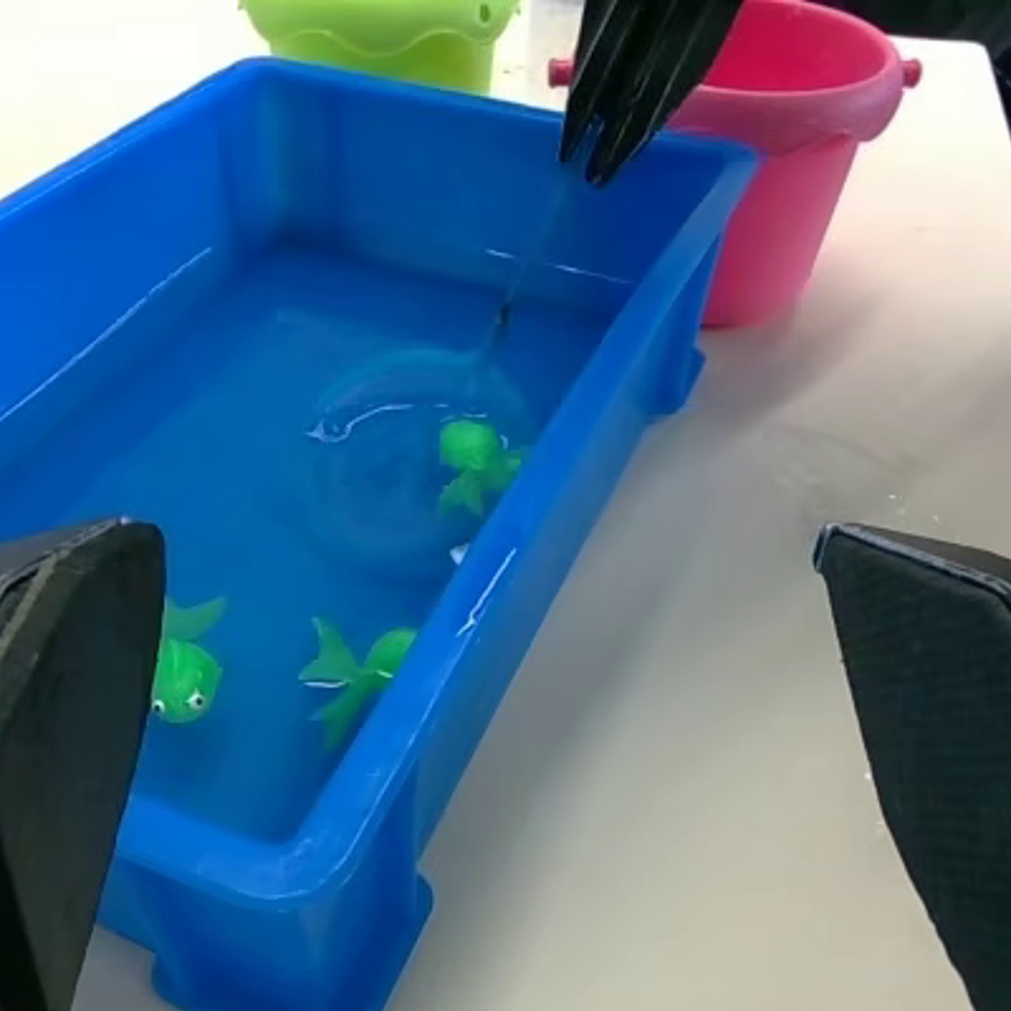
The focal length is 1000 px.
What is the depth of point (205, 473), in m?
0.29
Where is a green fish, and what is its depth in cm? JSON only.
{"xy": [183, 676], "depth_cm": 22.6}
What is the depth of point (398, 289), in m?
0.36
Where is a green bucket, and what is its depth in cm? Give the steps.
Pixel: (435, 44)
Edge pixels: (271, 46), (494, 46)
Span in pixels = 494 - 271 = 223 px
True span ≈ 8.6 cm
Distance = focal length × true span / span in pixels = 1000 × 8.6 / 223 = 38.6 cm
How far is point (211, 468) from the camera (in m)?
0.29
